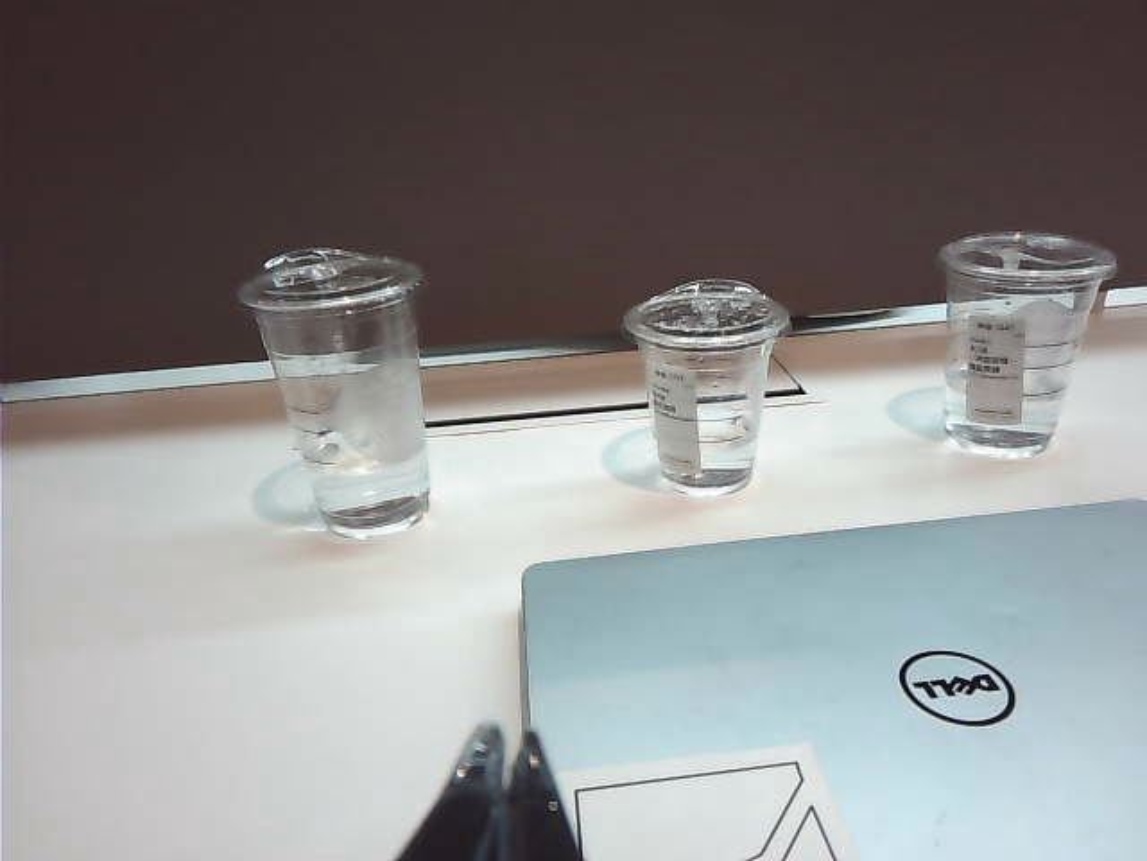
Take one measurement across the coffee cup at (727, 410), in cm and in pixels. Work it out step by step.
True size ≈ 12.8 cm
Opposite edges: (696, 280), (745, 482)
Size in the image = √((745 - 696)² + (482 - 280)²) = 208 px
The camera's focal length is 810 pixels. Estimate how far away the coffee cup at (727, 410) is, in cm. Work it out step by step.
Distance from the camera = focal length · true size / size in the image = 810 · 12.8 / 208 = 49.8 cm
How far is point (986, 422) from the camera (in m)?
0.515
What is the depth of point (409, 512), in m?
0.483
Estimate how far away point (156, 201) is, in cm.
65.1
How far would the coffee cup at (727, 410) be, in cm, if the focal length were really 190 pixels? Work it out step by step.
Distance from the camera = focal length · true size / size in the image = 190 · 12.8 / 208 = 11.7 cm
